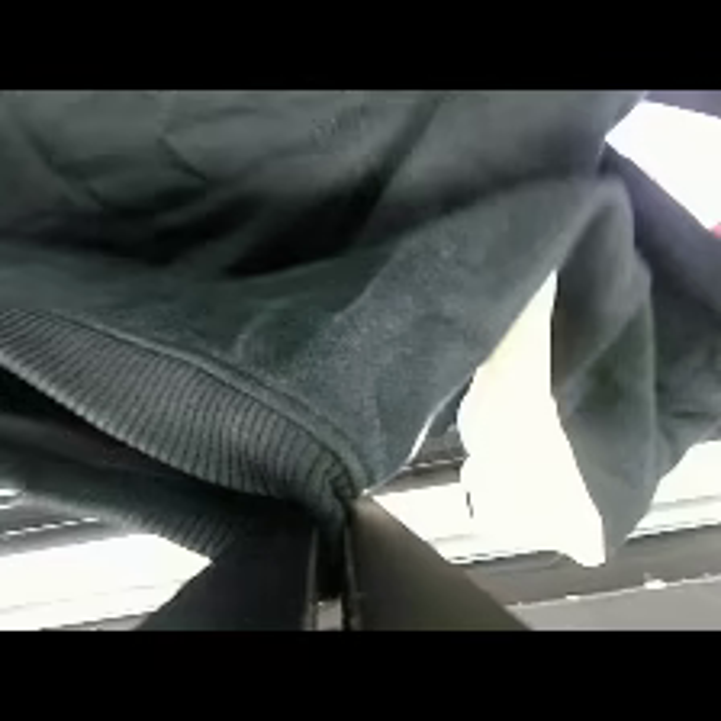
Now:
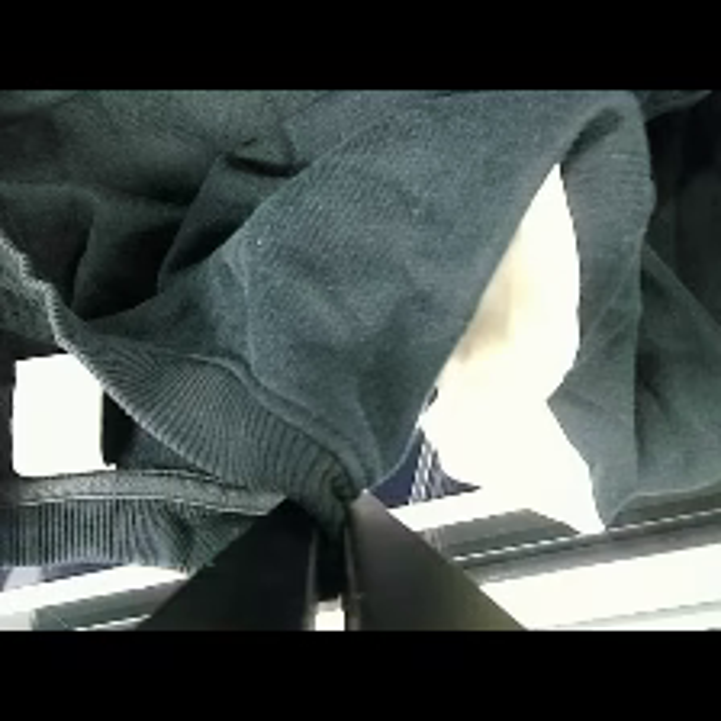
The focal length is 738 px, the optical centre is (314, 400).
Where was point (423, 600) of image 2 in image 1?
on the gripper
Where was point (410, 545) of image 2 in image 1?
on the gripper
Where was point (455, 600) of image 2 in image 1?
on the gripper
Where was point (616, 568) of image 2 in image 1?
[416, 499]
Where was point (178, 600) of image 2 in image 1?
on the gripper
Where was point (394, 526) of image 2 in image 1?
on the gripper
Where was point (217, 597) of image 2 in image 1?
on the gripper
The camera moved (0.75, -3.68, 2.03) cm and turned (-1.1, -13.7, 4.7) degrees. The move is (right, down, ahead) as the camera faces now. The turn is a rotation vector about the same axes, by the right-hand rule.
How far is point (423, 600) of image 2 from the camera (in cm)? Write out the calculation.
In image 1: it moves with the camera, so can't triangulate
Depth ≈ 13.1 cm
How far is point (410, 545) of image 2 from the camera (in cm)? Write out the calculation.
In image 1: it moves with the camera, so can't triangulate
Depth ≈ 15.7 cm
